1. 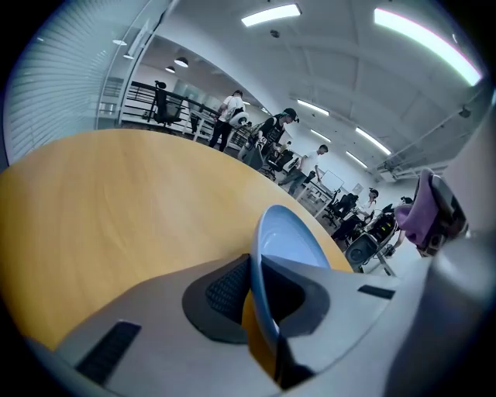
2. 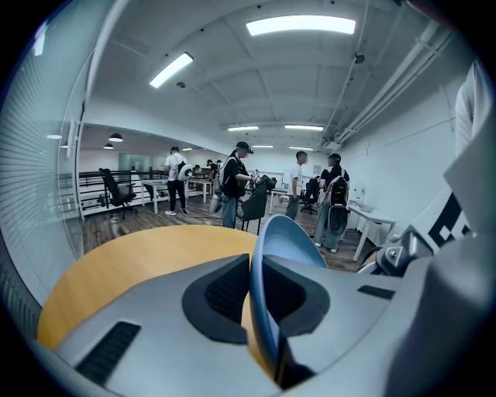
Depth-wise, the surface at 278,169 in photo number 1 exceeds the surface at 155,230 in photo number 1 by 3765 mm.
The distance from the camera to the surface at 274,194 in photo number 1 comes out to 495 mm.
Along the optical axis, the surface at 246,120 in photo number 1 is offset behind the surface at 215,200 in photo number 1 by 1906 mm.
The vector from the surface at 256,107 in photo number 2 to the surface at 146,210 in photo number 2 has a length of 4817 mm.
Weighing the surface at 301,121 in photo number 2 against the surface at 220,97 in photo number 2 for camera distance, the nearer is the surface at 220,97 in photo number 2.
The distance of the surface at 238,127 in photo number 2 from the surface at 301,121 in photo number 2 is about 2518 mm.
